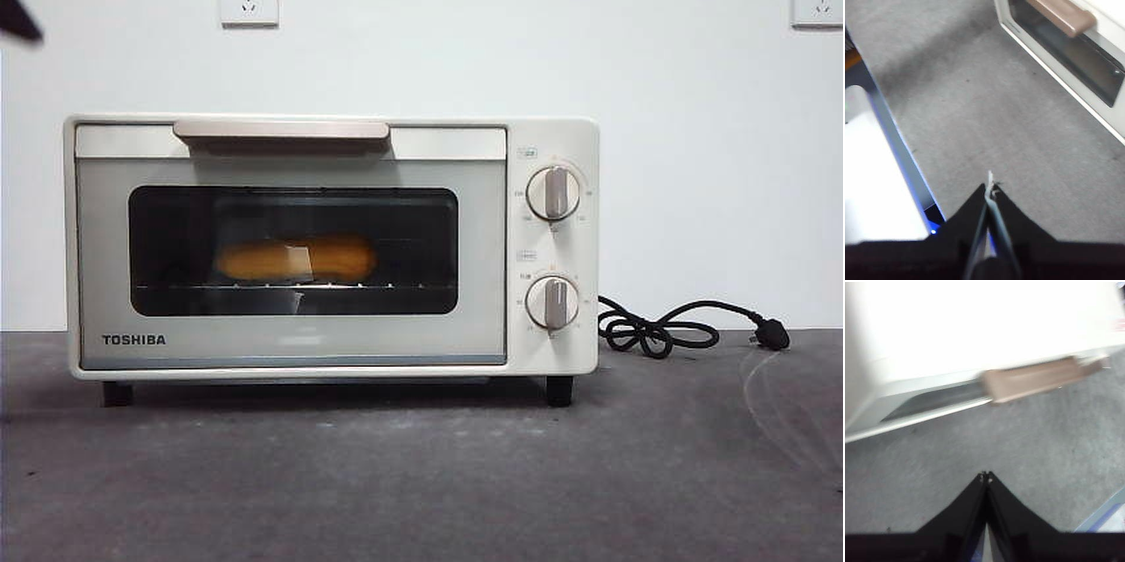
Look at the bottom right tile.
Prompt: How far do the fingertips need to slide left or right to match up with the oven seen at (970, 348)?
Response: 0.011 metres to the left

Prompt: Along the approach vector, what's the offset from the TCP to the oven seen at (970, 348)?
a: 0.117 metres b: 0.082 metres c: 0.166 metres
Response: b

